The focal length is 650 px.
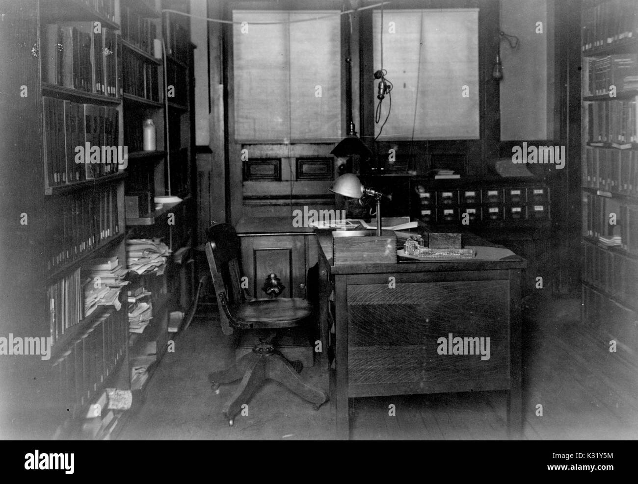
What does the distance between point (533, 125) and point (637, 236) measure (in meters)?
1.63

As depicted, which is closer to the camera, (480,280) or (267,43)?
(480,280)

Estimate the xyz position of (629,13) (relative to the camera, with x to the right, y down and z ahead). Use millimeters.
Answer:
(1834, -1351, 3844)

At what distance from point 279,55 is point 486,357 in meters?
3.30

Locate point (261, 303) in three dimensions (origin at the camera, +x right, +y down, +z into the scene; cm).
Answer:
(-31, 33, 351)

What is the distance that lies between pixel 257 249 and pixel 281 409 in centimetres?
113

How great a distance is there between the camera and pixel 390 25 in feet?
16.9

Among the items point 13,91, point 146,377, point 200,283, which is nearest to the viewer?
point 13,91

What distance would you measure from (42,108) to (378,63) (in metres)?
3.46

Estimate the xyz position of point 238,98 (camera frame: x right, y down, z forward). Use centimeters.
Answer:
(-64, -114, 516)

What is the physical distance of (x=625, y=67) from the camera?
4023 mm

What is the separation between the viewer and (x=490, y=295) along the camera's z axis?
2.68 m

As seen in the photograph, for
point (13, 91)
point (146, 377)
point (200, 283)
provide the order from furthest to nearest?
point (200, 283) > point (146, 377) > point (13, 91)

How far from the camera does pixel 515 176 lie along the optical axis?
198 inches

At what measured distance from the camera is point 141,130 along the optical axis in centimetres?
418

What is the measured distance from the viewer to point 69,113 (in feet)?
7.86

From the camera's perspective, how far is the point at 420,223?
3980 millimetres

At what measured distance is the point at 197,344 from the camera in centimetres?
429

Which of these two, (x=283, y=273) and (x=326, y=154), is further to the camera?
(x=326, y=154)

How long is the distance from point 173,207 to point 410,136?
211 centimetres

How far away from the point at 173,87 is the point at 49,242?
99.1 inches

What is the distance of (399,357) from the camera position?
8.75ft

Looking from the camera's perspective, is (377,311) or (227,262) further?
(227,262)
